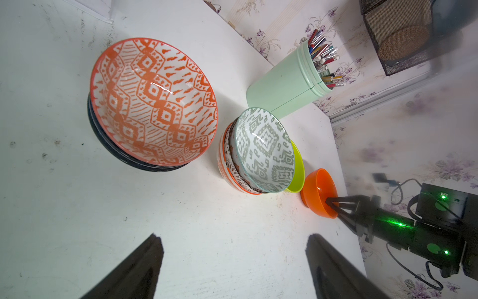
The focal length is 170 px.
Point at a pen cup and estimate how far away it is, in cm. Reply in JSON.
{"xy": [291, 85], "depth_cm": 32.0}
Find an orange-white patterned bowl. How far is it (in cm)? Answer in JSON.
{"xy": [153, 99], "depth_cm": 19.8}
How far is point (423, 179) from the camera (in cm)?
58.7
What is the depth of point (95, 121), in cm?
13.4
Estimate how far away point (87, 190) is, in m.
0.171
